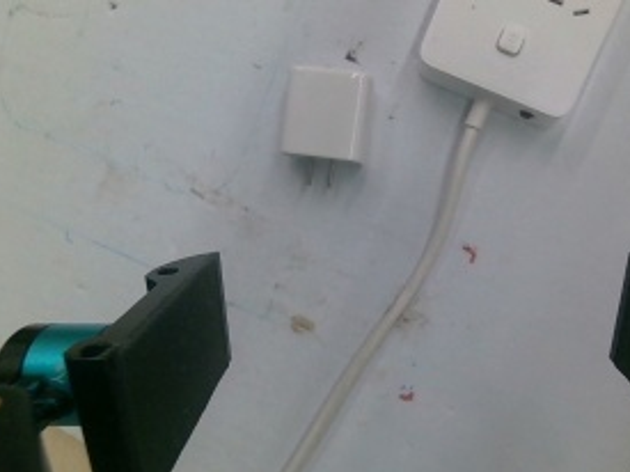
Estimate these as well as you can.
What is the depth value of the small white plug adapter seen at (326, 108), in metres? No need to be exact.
0.28
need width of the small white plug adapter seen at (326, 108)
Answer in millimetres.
45
